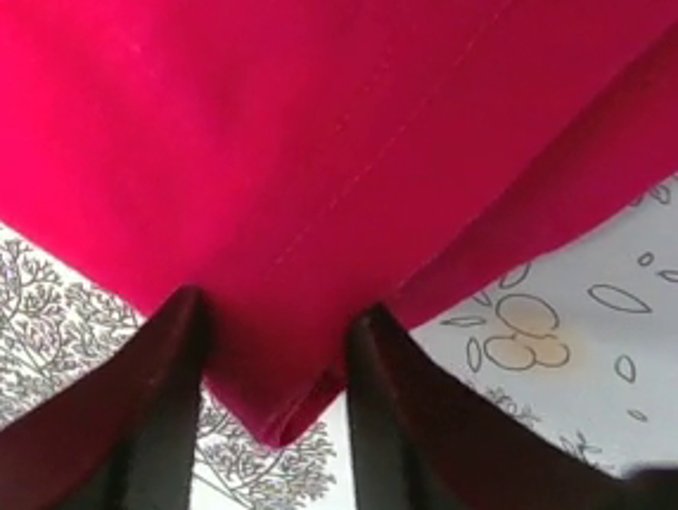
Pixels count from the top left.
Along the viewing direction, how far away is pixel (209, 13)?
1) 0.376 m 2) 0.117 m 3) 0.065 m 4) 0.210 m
2)
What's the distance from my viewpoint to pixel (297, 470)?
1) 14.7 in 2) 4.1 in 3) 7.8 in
3)
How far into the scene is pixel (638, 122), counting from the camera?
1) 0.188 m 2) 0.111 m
2)
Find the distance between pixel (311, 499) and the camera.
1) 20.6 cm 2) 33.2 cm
1)
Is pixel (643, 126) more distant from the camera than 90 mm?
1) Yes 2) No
1)
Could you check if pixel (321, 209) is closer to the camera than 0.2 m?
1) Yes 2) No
1)
